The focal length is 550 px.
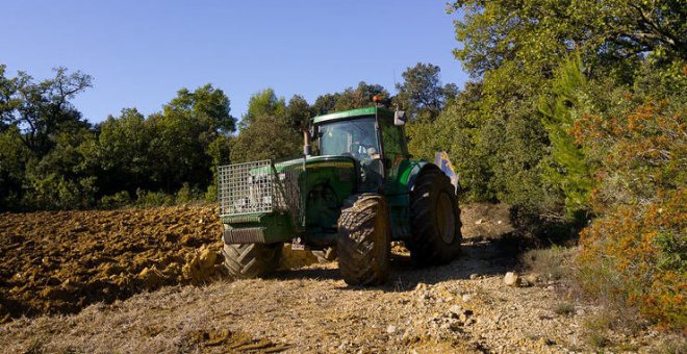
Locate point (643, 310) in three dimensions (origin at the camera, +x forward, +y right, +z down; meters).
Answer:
(4.57, 2.51, 1.12)

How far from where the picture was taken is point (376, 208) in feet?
22.4

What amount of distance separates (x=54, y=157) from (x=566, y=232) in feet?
91.7

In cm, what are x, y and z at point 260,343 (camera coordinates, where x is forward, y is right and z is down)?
(480, -73, 146)

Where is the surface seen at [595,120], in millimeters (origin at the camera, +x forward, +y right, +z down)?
(6164, 2847, -640)

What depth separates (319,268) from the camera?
29.1 feet

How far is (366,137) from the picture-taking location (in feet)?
27.1

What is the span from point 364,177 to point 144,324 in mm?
3719

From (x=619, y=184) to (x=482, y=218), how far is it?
8.06 meters

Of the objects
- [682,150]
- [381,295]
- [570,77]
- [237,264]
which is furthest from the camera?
[570,77]

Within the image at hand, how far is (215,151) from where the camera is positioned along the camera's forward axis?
3188 centimetres

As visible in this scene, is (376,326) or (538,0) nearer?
(376,326)

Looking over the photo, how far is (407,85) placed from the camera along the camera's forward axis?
4941 cm

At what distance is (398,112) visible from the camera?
8.06 meters

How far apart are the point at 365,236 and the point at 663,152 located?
3273 mm

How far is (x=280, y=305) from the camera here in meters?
6.29

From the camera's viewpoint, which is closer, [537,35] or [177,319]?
[177,319]

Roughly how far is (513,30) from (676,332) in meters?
11.3

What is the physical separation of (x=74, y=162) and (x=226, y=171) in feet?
86.1

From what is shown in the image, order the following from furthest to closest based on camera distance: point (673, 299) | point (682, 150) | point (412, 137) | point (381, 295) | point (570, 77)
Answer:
point (412, 137)
point (570, 77)
point (381, 295)
point (682, 150)
point (673, 299)

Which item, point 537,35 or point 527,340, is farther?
point 537,35

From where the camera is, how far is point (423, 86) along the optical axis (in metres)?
49.4

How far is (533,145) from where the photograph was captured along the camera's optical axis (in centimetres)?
1312
